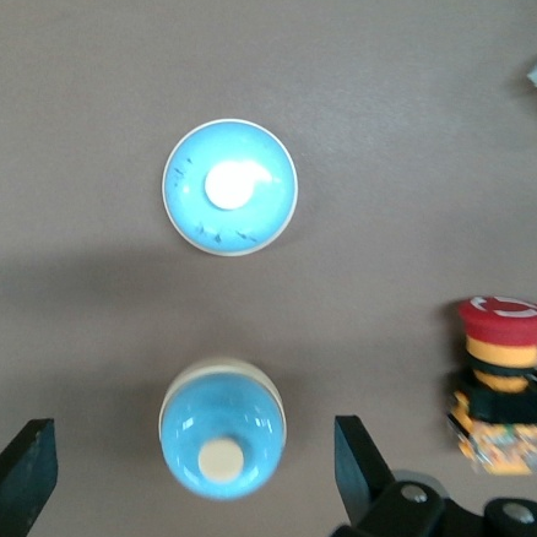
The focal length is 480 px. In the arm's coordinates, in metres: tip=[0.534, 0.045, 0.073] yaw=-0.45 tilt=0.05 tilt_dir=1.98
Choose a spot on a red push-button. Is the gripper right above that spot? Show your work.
Red push-button: pixel (503, 380)
Where the gripper would land: (205, 372)
Gap right in the picture ≈ 0.132 m
Gap up in the picture ≈ -0.002 m
Picture right, in the arm's axes = (cos(yaw), sin(yaw)) = (cos(-0.45), sin(-0.45)) = (0.900, -0.435)
Picture up, in the arm's axes = (-sin(yaw), cos(yaw)) = (0.435, 0.900)
Move = gap right · picture right + gap up · picture up = 0.132 · (0.900, -0.435) + (-0.002) · (0.435, 0.900) = (0.118, -0.059) m
Target = tip + move = (0.534, 0.045) + (0.118, -0.059) = (0.652, -0.014) m
Length of the move = √(0.118² + (-0.059)²) = 0.132 m
Lined up (within 0.02 m)? 0.132 ≥ 0.02, so no
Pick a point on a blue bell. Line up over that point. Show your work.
Blue bell: pixel (224, 429)
Where the gripper would land: (205, 372)
Gap right in the picture ≈ 0.010 m
Gap up in the picture ≈ -0.018 m
Picture right, in the arm's axes = (cos(yaw), sin(yaw)) = (cos(-0.45), sin(-0.45)) = (0.900, -0.435)
Picture up, in the arm's axes = (-sin(yaw), cos(yaw)) = (0.435, 0.900)
Move = gap right · picture right + gap up · picture up = 0.010 · (0.900, -0.435) + (-0.018) · (0.435, 0.900) = (0.001, -0.021) m
Target = tip + move = (0.534, 0.045) + (0.001, -0.021) = (0.535, 0.024) m
Length of the move = √(0.001² + (-0.021)²) = 0.021 m
Already lined up (within 0.02 m)? 0.021 ≥ 0.02, so no
